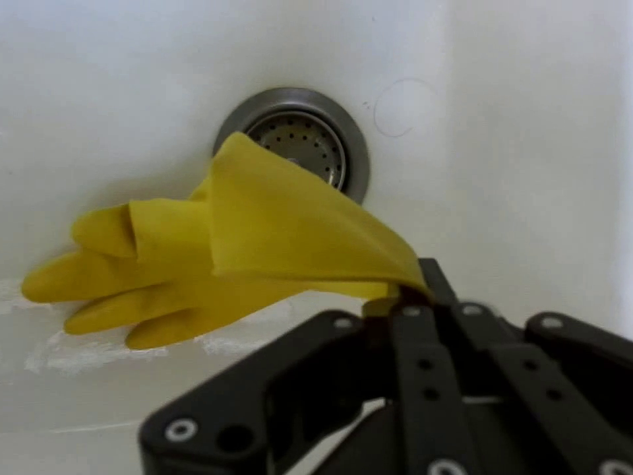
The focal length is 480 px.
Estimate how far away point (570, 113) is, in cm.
36.6
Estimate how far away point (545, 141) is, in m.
0.37
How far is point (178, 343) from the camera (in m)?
0.34
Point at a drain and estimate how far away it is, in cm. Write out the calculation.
Location: (356, 156)
Opposite edges: (232, 110), (369, 158)
Apparent size = √((369 − 232)² + (158 − 110)²) = 145 px
Physical size ≈ 10.2 cm
Distance = focal length × physical size ÷ apparent size = 480 × 10.2 ÷ 145 = 33.8 cm
